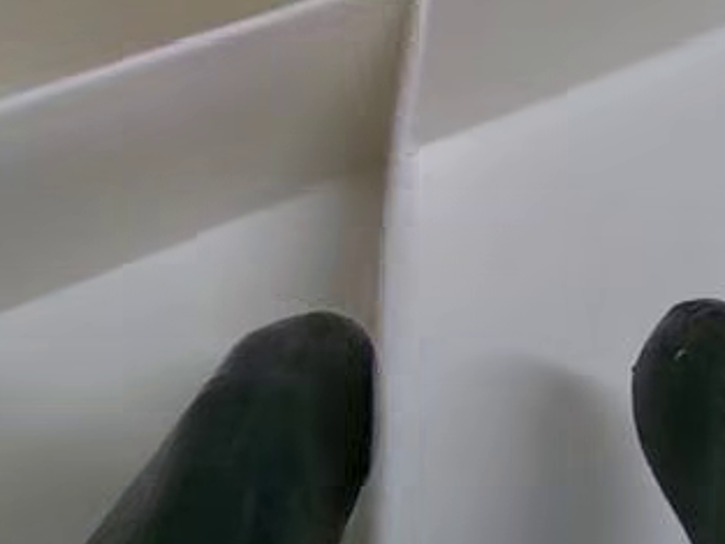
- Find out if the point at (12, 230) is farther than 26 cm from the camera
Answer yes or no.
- No
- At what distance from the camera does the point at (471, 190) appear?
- Roughly 13.7 cm
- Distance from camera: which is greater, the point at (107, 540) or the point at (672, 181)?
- The point at (672, 181)
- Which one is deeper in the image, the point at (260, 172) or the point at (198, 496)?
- The point at (260, 172)
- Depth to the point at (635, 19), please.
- Roughly 14.3 cm
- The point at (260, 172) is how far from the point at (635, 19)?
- Roughly 6.4 cm
